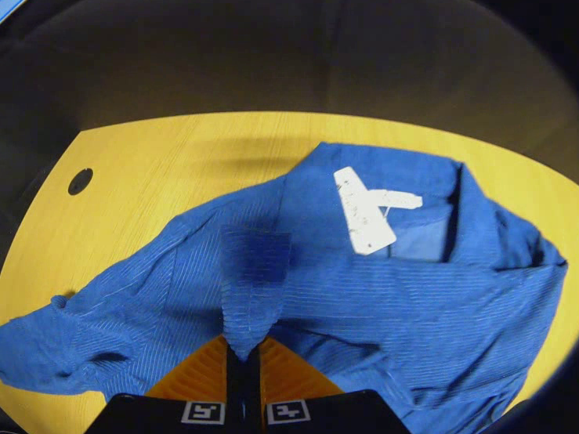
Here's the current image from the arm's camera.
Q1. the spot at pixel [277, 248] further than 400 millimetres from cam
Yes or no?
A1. no

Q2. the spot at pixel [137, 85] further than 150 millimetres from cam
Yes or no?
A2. yes

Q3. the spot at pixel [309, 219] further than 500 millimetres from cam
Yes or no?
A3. no

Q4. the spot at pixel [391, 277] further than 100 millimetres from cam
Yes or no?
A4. yes

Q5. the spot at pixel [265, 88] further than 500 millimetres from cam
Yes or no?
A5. no

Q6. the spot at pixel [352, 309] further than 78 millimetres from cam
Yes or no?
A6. yes

